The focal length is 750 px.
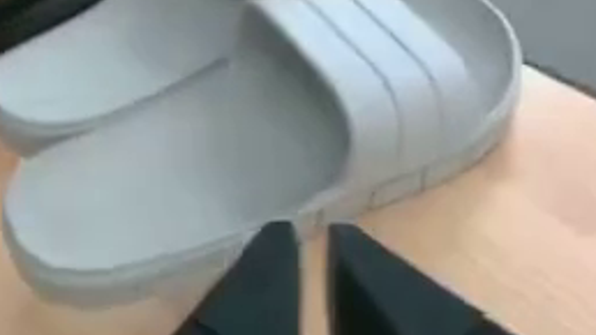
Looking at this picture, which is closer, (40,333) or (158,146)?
(158,146)

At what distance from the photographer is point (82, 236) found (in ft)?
0.944

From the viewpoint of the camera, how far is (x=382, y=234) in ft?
1.073

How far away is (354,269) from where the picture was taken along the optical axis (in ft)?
0.295

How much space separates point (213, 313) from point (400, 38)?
0.899ft

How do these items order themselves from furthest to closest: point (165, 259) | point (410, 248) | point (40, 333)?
point (40, 333)
point (410, 248)
point (165, 259)

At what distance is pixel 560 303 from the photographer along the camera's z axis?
303 mm

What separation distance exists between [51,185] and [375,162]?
0.436 feet

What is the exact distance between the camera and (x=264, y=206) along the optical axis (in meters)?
0.307

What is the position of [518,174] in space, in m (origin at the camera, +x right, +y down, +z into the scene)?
(0.100, 0.003, 0.349)

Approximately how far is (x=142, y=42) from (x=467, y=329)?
32.6cm

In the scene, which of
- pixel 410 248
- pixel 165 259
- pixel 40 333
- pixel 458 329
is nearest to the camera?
pixel 458 329

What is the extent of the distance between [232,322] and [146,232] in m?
0.226

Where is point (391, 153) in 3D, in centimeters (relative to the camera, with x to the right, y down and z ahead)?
(3.8, -0.6, 30.9)

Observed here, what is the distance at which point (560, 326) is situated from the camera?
0.297m

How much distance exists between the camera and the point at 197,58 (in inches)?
14.38

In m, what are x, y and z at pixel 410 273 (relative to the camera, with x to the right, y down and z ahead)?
(0.013, 0.012, 0.088)

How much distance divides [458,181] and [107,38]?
0.619ft

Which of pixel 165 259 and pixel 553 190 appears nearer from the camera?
pixel 165 259

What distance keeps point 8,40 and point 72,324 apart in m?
0.298

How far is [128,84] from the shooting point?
1.160ft

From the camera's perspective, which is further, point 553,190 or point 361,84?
point 553,190

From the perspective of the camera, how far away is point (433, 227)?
330 millimetres
